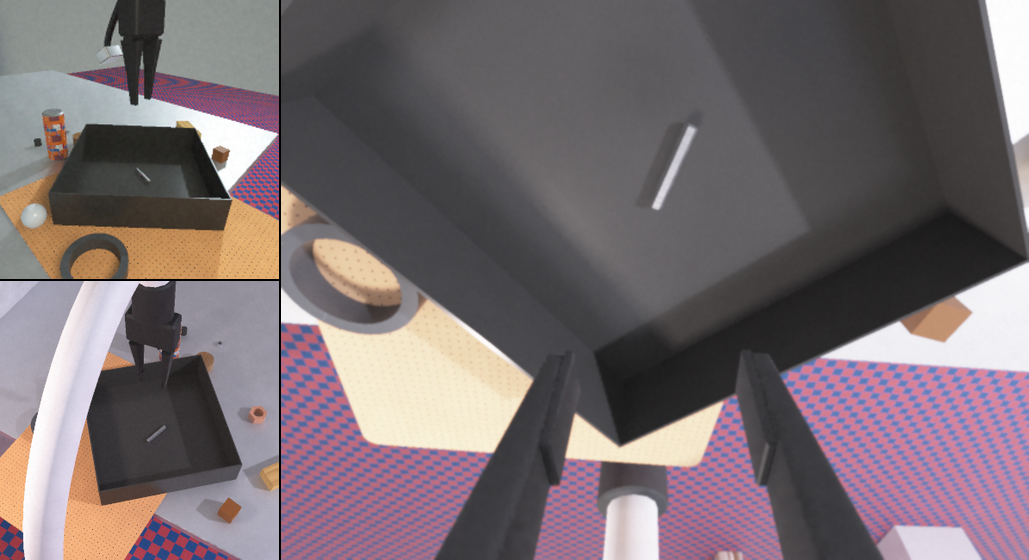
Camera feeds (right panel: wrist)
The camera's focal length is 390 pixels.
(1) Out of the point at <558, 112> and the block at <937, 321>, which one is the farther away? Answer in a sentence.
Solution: Looking at the point at <558, 112> and the block at <937, 321>, the one further back is the block at <937, 321>.
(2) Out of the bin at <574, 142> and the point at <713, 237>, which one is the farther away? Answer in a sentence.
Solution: Looking at the bin at <574, 142> and the point at <713, 237>, the one further back is the point at <713, 237>.
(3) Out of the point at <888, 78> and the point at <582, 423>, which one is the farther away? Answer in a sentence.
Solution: Looking at the point at <888, 78> and the point at <582, 423>, the one further back is the point at <582, 423>.
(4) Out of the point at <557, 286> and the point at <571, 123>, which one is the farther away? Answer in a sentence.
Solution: Looking at the point at <557, 286> and the point at <571, 123>, the one further back is the point at <557, 286>.
